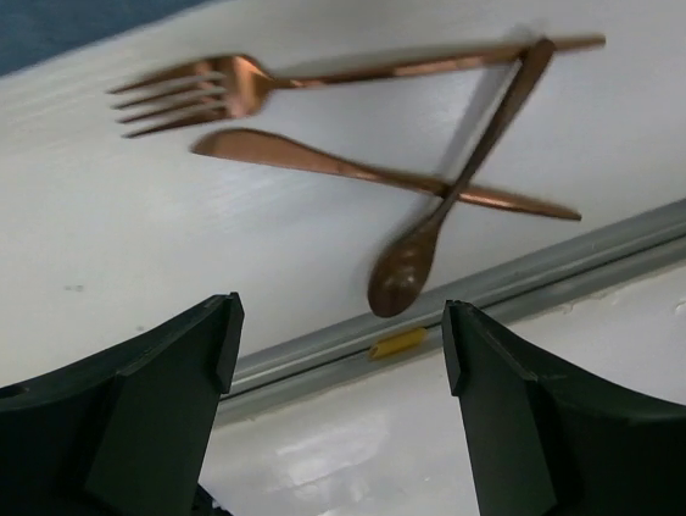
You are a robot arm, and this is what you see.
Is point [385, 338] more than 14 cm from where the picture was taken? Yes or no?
Yes
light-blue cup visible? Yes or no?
No
